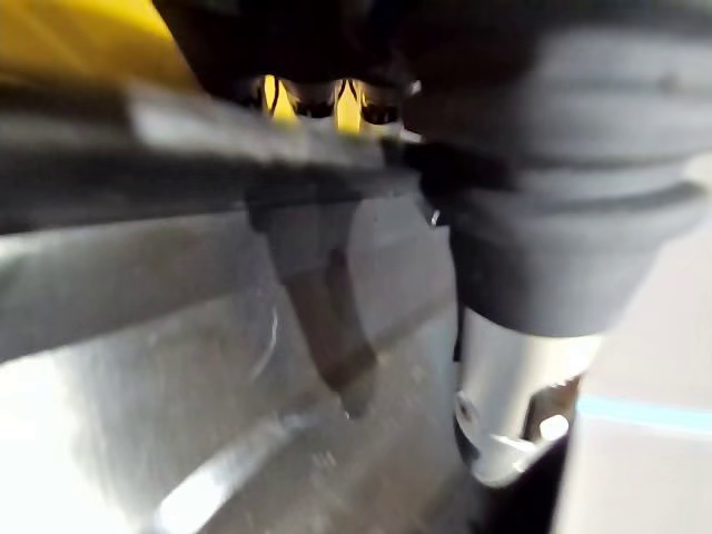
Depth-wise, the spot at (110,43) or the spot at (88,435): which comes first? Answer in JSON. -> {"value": "spot at (88,435)"}
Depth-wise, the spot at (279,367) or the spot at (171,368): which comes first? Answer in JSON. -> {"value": "spot at (171,368)"}
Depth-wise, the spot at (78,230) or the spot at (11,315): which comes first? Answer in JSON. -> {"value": "spot at (78,230)"}
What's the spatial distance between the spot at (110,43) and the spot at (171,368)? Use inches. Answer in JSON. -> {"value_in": 4.4}
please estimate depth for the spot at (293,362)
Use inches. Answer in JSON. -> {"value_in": 5.5}
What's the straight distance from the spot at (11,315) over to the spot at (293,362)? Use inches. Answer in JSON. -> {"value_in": 4.2}
